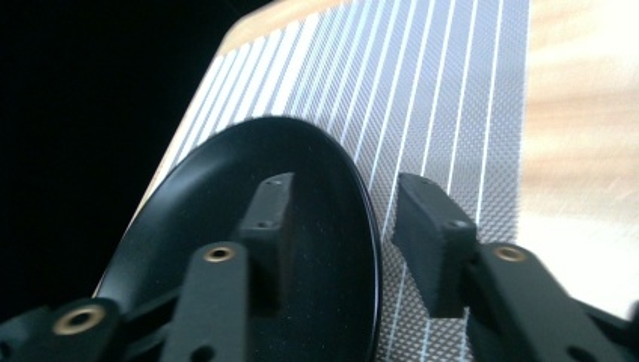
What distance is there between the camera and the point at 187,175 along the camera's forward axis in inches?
9.19

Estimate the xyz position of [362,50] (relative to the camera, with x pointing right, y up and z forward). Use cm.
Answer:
(2.9, 8.7, 21.8)

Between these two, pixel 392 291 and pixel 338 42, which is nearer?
pixel 392 291

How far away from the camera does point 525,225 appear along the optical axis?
11.5 centimetres

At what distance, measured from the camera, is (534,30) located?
5.87 inches

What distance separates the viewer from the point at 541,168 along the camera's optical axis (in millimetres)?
121

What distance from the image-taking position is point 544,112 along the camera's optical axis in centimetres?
13.0

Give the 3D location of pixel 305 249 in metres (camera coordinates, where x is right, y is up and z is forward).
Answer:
(-0.007, -0.034, 0.161)

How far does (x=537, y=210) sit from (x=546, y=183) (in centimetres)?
1.1

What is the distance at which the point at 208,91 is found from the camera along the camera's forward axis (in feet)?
1.125

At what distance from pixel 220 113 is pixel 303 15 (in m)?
0.116

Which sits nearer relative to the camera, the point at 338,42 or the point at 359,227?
the point at 359,227

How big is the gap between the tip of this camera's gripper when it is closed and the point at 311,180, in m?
0.064

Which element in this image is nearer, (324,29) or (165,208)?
(165,208)

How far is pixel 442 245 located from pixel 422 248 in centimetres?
1.2

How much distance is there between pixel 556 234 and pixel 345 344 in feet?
0.276

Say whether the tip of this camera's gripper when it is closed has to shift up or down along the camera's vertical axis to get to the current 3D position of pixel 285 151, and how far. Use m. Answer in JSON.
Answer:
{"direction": "up", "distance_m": 0.023}

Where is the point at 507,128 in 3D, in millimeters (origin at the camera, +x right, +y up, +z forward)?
(78, 21, 135)

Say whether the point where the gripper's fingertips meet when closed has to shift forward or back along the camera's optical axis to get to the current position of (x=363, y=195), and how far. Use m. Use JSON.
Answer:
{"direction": "forward", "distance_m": 0.020}

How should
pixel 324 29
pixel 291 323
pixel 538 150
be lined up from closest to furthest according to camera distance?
pixel 538 150
pixel 291 323
pixel 324 29

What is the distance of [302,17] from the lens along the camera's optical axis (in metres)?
0.293

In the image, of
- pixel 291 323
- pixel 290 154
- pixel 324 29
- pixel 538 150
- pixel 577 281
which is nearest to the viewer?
pixel 577 281

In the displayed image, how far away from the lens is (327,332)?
135 millimetres

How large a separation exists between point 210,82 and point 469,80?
277 millimetres

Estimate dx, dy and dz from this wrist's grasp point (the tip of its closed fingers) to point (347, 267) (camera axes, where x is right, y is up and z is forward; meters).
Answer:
(0.003, -0.030, 0.025)

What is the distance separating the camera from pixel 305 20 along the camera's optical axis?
28.8 centimetres

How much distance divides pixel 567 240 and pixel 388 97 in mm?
111
